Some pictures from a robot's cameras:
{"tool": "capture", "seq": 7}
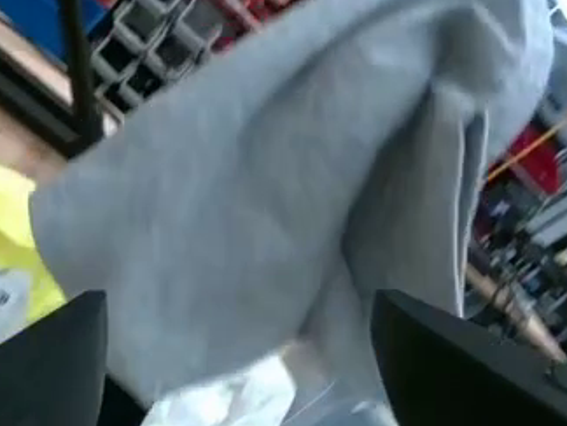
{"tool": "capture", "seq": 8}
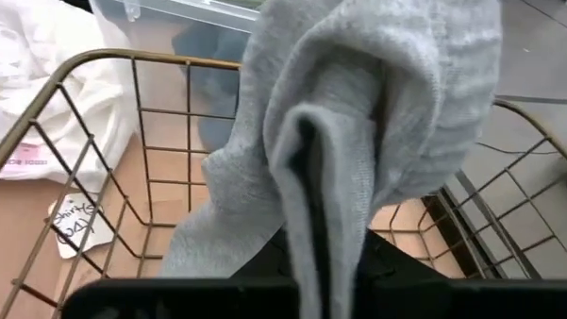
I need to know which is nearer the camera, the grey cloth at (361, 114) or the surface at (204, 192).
the grey cloth at (361, 114)
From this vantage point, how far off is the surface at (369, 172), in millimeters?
77 millimeters
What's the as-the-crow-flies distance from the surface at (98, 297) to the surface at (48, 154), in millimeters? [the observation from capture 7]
512 millimeters
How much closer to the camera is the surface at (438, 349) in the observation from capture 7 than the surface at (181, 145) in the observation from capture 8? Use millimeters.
204 millimeters
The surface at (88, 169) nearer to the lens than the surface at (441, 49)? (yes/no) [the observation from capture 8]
no
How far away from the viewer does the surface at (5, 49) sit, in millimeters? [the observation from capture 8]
239 millimeters
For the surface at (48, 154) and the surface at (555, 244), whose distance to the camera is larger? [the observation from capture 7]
the surface at (555, 244)
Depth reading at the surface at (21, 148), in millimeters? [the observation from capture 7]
530 millimeters
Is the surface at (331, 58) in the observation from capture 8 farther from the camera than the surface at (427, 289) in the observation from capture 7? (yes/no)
no
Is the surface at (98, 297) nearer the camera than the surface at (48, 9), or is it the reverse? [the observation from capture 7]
the surface at (98, 297)
